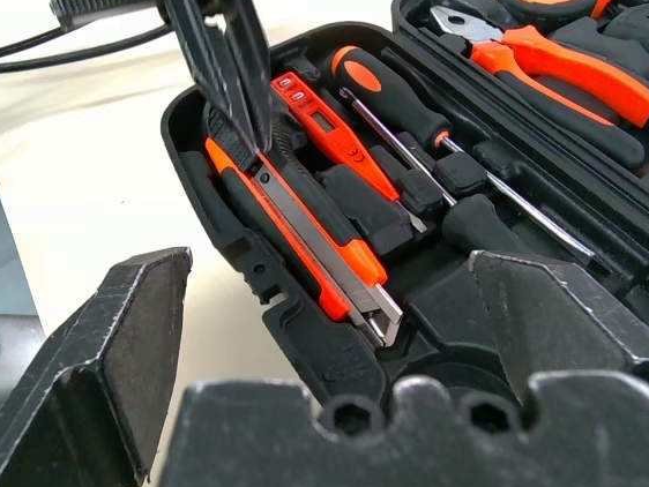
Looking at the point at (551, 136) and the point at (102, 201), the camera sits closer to the point at (551, 136).
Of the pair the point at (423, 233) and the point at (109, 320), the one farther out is the point at (423, 233).
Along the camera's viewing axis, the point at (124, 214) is 23.5 cm out.
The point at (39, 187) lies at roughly 25.0 cm from the camera.
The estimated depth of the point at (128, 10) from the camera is 18.3 cm.
